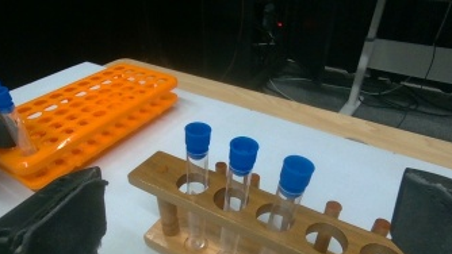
- Suppose the picture is reflected across a vertical line. Would the blue screw cap at 199,130 then sit to the left or right of the blue-capped tube at 298,168?
- Right
- If x-coordinates increased from the right edge toward the left edge, would the blue screw cap at 199,130 have a lower x-coordinate than the blue-capped tube at 298,168?
- No
